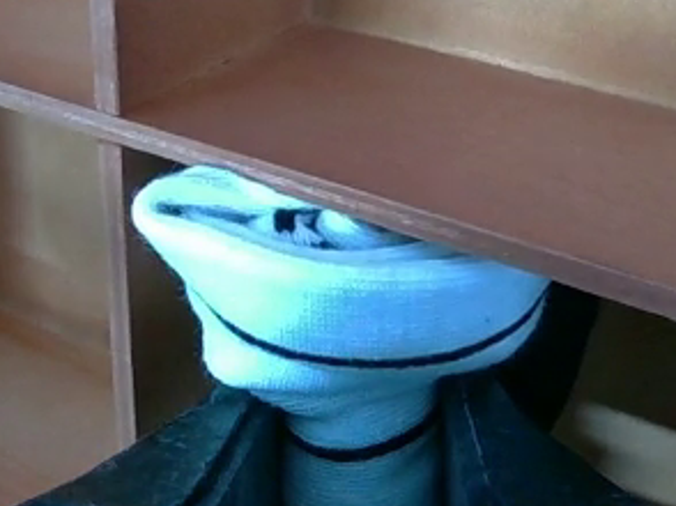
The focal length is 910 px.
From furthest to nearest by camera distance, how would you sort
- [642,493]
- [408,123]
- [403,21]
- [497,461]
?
1. [642,493]
2. [403,21]
3. [408,123]
4. [497,461]

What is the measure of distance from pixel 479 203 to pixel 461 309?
0.040ft

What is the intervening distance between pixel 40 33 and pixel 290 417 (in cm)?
6.9

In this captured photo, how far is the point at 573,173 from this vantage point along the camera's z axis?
106 millimetres

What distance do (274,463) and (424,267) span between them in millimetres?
25

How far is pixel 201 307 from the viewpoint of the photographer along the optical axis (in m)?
0.106

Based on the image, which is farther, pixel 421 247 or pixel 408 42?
pixel 408 42

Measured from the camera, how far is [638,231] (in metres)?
0.096

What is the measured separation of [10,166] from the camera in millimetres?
196

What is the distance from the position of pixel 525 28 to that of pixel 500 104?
0.051 feet

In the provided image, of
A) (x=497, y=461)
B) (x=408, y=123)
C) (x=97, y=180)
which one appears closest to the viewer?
(x=497, y=461)

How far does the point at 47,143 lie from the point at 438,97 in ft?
0.318

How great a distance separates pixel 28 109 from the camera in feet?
0.384

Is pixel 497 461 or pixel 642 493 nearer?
pixel 497 461

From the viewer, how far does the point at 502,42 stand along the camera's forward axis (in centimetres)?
13.3

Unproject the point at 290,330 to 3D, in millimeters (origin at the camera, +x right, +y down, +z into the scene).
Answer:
(-5, 8, 96)

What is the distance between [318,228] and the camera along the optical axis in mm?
101

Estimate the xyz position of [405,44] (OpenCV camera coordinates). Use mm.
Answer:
(11, -32, 139)

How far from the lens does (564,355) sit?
14.4 centimetres

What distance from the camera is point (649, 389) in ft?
0.491

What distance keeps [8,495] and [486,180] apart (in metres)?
0.117

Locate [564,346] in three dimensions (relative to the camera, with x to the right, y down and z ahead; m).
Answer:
(0.036, 0.015, 0.142)
